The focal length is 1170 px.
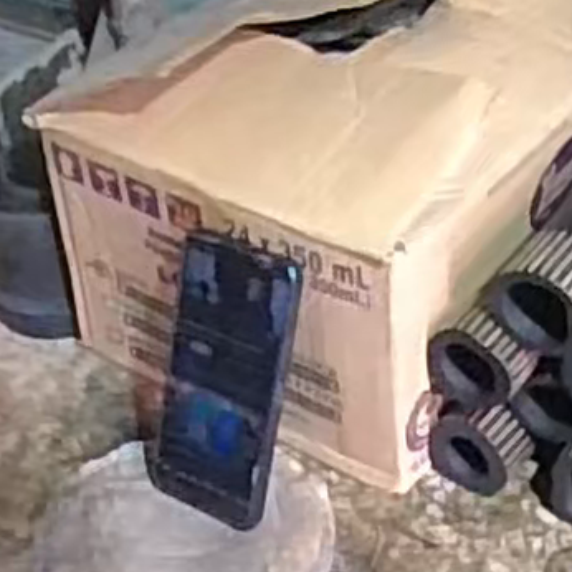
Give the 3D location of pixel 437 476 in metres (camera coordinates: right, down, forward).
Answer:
(0.093, 0.117, 0.710)

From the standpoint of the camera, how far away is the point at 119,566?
0.658m

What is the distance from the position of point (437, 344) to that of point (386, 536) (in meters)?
0.120

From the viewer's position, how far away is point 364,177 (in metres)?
0.622

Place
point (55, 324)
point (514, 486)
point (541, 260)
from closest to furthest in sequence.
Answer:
1. point (541, 260)
2. point (514, 486)
3. point (55, 324)

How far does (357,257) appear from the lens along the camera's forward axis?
605 mm

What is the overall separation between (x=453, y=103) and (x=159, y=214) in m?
0.178

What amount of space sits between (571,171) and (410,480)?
0.215m

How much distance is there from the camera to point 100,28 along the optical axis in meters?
1.084

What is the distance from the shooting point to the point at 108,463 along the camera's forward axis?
0.723 m

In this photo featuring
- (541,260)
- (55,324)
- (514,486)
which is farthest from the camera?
(55,324)

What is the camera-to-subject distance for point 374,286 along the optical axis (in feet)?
1.998

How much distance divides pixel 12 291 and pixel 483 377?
35.6 centimetres

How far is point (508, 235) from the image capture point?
0.668 m

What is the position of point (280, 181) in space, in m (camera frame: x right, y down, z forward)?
(-0.003, -0.056, 0.639)

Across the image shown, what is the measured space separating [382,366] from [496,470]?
96mm

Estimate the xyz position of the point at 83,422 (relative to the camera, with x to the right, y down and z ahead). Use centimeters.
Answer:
(-13.2, 8.9, 76.6)

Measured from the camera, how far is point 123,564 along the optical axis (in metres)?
0.659

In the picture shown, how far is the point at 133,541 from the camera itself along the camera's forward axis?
0.671m

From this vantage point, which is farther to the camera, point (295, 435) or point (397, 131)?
point (295, 435)

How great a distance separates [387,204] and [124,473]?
0.801 ft

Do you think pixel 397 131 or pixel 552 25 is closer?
pixel 397 131
